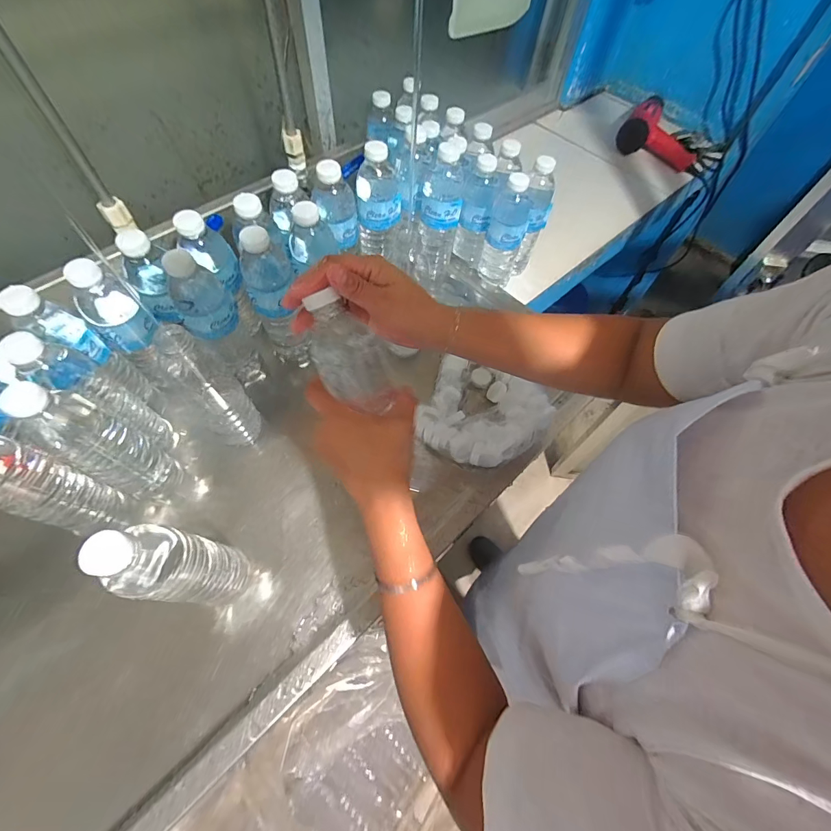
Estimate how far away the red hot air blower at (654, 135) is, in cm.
97.8
